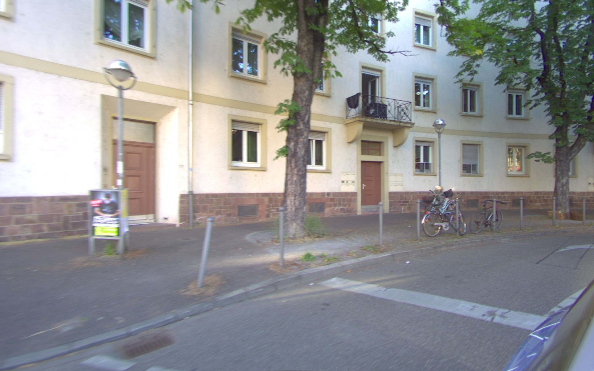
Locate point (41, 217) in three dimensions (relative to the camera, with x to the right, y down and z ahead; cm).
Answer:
(-579, 79, 707)

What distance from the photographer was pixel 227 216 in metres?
10.1

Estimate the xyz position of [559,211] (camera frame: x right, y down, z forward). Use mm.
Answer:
(11075, 1189, 12770)

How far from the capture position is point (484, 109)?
52.8ft

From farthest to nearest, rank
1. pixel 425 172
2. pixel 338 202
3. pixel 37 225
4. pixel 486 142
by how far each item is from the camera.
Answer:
pixel 486 142, pixel 425 172, pixel 338 202, pixel 37 225

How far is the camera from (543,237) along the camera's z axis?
349 inches

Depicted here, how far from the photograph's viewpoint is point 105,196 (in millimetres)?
5754

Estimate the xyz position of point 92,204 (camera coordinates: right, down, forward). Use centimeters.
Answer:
(-381, 41, 582)

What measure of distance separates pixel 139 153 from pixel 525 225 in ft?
41.8

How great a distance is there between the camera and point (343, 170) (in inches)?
512

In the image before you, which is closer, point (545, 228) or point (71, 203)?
point (71, 203)

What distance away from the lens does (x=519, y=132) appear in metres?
16.6

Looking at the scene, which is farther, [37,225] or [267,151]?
[267,151]

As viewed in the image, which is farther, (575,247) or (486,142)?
(486,142)

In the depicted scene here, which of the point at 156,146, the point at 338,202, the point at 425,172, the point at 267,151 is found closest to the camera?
the point at 156,146

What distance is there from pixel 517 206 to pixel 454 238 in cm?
1135

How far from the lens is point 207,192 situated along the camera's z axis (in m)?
9.77

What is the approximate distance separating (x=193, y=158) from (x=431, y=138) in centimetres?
1138

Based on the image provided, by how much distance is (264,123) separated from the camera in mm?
11058

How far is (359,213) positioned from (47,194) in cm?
1062

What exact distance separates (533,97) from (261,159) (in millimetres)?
12606

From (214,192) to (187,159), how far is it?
4.35ft

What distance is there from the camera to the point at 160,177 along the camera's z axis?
945cm
